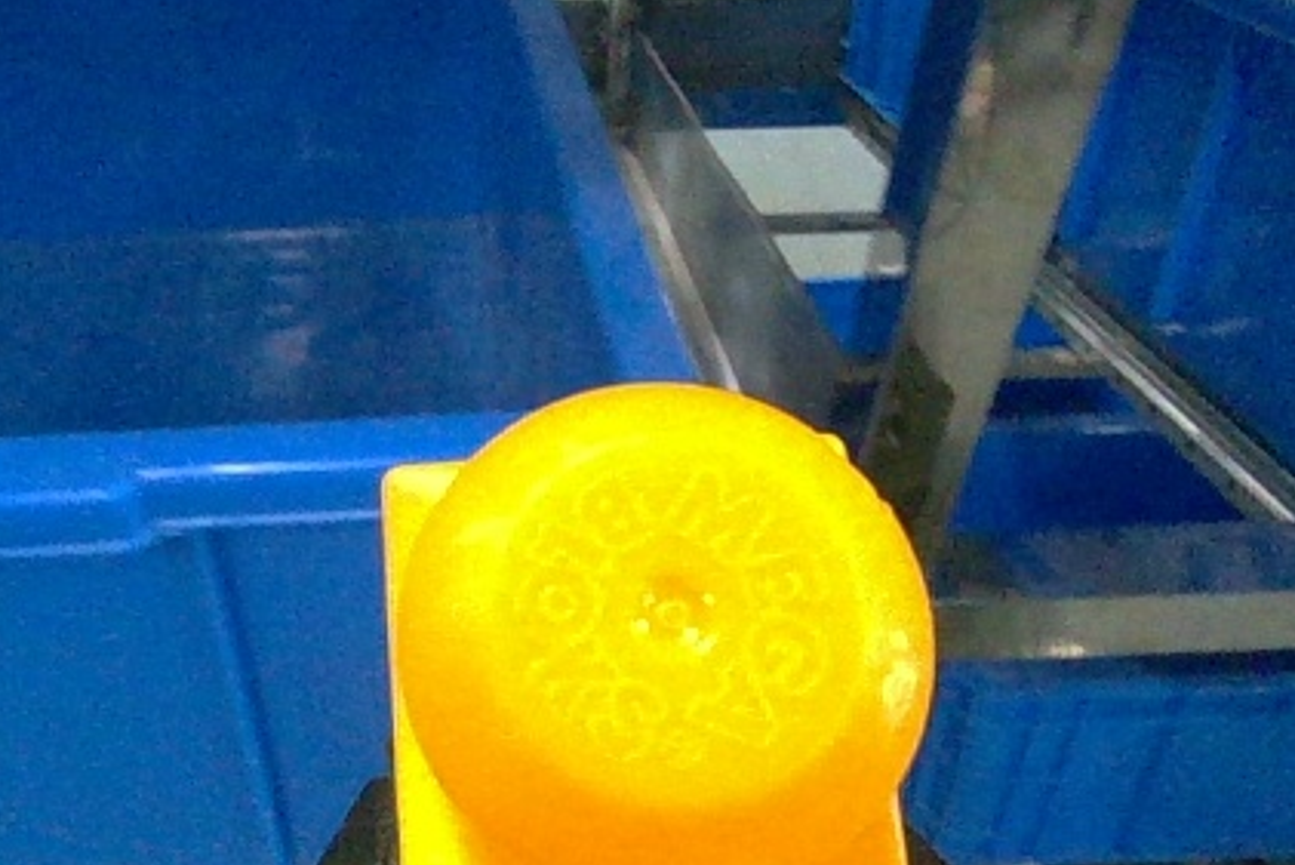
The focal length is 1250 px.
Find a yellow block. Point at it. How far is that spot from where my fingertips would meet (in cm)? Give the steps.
Where the fingertips would meet: at (606, 833), depth ≈ 10.0 cm
Yellow block: at (672, 832), depth ≈ 6.3 cm
Forward = object depth - fingertip depth = 6.3 - 10.0 = -3.7 cm
Right of the fingertips ≈ 0.0 cm
Down from the fingertips ≈ -0.8 cm
Straight-line distance = √(forward² + right² + down²) = √((-3.7)² + 0.0² + (-0.8)²) = 3.8 cm
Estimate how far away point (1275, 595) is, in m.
0.475
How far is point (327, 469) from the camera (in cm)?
25.5
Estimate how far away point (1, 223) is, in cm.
69.4
